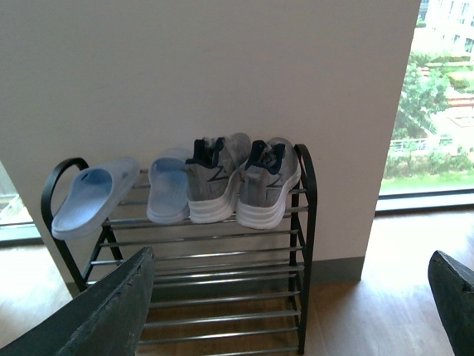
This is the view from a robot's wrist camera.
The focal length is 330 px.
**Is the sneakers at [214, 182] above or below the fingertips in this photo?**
The sneakers at [214, 182] appears above the fingertips in the photo.

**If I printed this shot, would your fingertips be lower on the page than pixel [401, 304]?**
Nope.

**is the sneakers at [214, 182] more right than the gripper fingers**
nope

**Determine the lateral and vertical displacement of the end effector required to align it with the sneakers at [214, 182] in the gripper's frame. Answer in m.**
You'd move 0.089 metres to the left and 0.183 metres down.

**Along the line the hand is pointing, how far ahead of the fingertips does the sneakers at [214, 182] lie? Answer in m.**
Estimated 0.369 metres.

